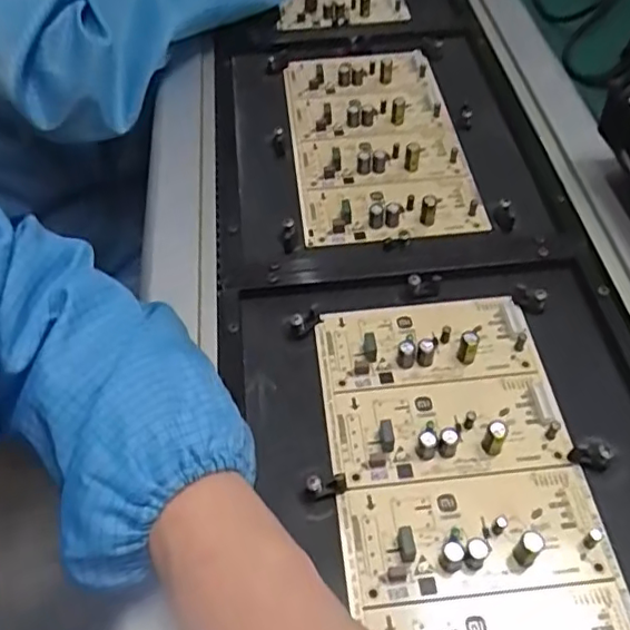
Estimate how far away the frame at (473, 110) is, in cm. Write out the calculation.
Endpoints: (216, 217), (577, 217)
Physical size ≈ 29.3 cm
Size in pixels = 577 - 216 = 361 px
Focal length ≈ 640 px
Distance from the camera = focal length × physical size / size in pixels = 640 × 29.3 / 361 = 51.9 cm
